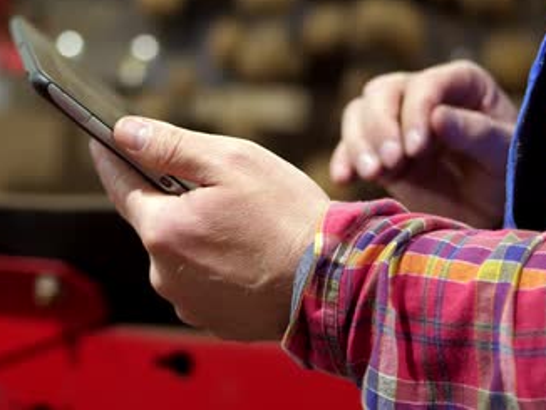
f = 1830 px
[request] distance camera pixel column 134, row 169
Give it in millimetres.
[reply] About 892 millimetres.
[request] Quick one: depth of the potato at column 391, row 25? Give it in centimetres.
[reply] About 172.5 centimetres.
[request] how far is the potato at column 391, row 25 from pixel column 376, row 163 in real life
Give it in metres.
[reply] About 0.689 metres.
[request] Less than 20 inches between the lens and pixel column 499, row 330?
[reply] No.
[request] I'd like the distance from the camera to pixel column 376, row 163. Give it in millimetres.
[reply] About 1050 millimetres.
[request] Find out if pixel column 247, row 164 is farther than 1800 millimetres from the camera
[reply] No.
